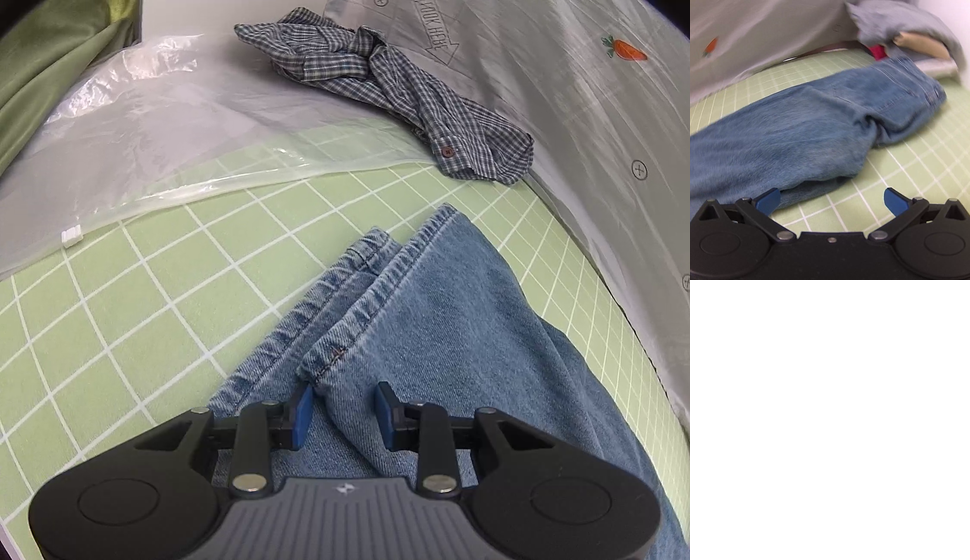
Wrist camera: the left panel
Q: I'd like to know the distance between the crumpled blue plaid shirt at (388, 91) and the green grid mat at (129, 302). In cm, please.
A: 36.4 cm
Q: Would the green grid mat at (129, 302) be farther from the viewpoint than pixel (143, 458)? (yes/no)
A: yes
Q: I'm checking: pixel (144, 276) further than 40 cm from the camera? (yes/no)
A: no
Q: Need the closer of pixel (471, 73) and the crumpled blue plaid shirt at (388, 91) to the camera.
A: the crumpled blue plaid shirt at (388, 91)
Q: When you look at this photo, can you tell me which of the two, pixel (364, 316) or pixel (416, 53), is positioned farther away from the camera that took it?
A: pixel (416, 53)
